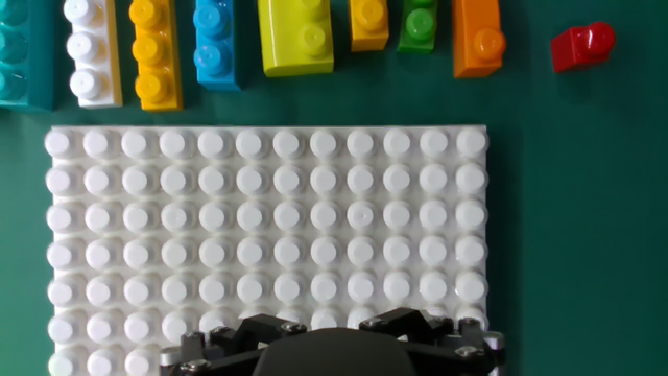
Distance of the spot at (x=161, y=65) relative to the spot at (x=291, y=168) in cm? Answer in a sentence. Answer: My estimate is 14.7cm.
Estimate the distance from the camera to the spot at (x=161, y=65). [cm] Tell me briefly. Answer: Close to 41.5cm.
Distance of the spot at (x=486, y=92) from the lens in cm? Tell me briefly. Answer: Depth: 44.5cm.
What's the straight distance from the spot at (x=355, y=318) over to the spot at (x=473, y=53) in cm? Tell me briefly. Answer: Best guess: 24.7cm.
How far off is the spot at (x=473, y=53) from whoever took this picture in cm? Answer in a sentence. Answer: The camera is 40.0cm from the spot at (x=473, y=53).
